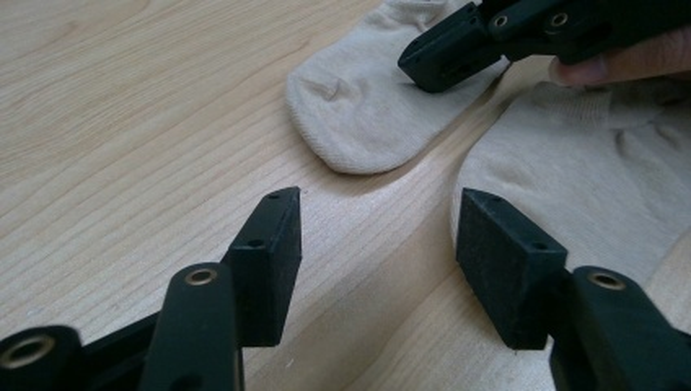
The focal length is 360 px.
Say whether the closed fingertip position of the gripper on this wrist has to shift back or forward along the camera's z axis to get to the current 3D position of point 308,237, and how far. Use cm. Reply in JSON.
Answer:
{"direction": "forward", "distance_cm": 2.5}

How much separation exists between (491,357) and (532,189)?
64 mm

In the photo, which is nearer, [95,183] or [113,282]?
[113,282]

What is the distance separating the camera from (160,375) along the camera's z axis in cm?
4.6

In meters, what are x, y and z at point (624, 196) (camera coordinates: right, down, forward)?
(0.117, 0.000, 0.146)

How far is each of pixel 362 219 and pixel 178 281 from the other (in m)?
0.087

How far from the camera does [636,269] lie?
12.5 centimetres

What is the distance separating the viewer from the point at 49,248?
0.132 metres

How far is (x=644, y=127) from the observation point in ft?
0.544

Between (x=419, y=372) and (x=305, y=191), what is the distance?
8.0cm

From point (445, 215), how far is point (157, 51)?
0.173 m

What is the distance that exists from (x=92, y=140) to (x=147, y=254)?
67mm

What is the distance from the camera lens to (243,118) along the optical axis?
16.8 centimetres

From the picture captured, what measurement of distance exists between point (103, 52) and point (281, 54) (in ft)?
0.311

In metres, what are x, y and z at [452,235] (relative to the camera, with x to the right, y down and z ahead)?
(0.042, 0.016, 0.139)

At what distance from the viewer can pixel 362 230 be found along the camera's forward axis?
0.141 metres

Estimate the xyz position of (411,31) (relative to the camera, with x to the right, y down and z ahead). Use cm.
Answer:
(3.7, -9.3, 19.9)

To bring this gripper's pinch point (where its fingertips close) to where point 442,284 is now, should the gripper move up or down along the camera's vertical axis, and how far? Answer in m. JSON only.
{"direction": "down", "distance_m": 0.026}

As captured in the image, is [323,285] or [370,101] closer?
[323,285]

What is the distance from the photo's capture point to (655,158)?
154mm

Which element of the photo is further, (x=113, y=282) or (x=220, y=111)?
(x=220, y=111)

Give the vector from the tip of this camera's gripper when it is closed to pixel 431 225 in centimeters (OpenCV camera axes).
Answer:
(2.5, 0.5, 3.0)

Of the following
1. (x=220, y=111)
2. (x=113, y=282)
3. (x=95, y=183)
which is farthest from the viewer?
(x=220, y=111)

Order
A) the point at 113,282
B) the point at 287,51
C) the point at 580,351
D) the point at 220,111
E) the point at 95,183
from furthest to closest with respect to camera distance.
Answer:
1. the point at 287,51
2. the point at 220,111
3. the point at 95,183
4. the point at 113,282
5. the point at 580,351

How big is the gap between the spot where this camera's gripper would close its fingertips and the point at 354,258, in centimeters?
2.8

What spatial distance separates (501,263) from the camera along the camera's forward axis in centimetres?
7.8

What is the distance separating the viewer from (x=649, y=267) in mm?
132
